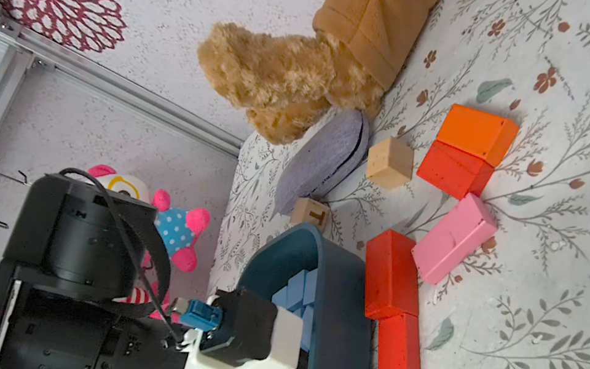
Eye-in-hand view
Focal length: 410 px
Of the two, the spot at pixel (124, 291) and the spot at pixel (195, 159), the farther is the spot at pixel (195, 159).
Out of the spot at pixel (92, 148) and the spot at pixel (254, 96), closest to the camera is the spot at pixel (254, 96).
The Euclidean distance from the spot at pixel (124, 291) to the spot at pixel (92, 148) measures 59 centimetres.
